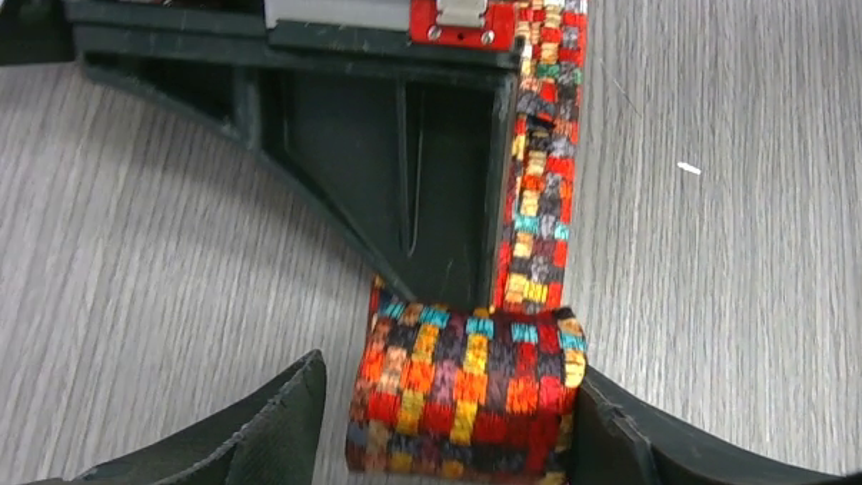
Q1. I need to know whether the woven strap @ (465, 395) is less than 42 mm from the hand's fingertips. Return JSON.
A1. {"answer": true}

